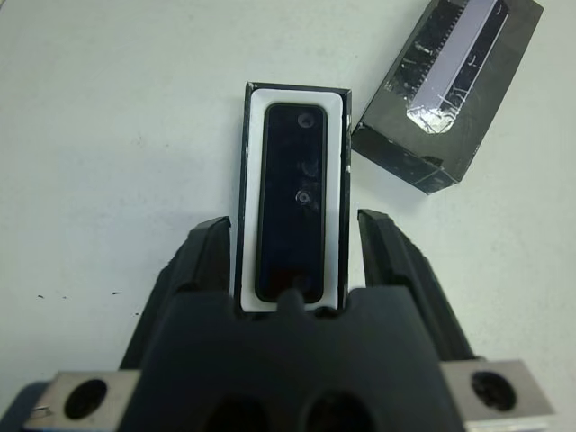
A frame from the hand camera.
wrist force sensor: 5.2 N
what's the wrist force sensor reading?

5.2 N

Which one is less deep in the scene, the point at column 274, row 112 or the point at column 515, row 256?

the point at column 274, row 112

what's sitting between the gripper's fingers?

a black box with a white inner rim

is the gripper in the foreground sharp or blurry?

a bit blurry

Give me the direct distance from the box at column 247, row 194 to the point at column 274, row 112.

4.0 cm

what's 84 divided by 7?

12

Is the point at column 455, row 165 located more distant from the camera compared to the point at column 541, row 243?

nope

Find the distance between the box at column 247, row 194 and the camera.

11.8 cm

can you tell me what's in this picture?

a dark gripper is reaching around a black box with a white inner rim and a dark middle, with another black box lying at an angle nearby on a pale surface.

